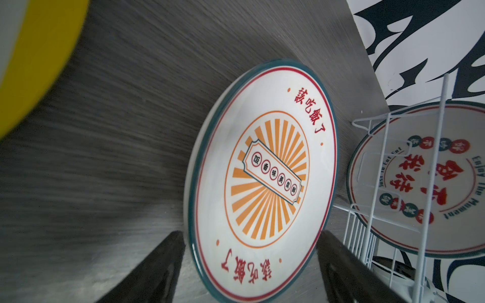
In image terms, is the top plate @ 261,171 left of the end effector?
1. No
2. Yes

1

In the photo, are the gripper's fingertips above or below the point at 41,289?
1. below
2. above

2

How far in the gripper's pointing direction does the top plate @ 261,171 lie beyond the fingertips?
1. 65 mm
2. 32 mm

1

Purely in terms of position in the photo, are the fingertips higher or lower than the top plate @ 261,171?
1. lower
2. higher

1

